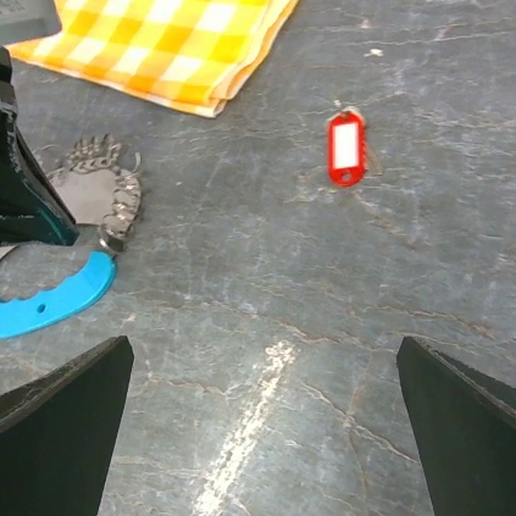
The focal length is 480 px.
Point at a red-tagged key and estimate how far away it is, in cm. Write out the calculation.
Position in the image: (347, 146)
Opposite edges: (328, 146), (365, 146)
Apparent size = 365 - 328 = 37 px
True size ~ 2.2 cm
Depth = focal length * true size / apparent size = 480 * 2.2 / 37 = 28.5 cm
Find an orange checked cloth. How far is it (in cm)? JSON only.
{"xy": [181, 49], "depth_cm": 35.5}
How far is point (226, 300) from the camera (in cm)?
28.7
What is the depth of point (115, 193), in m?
0.340
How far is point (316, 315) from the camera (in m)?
0.267
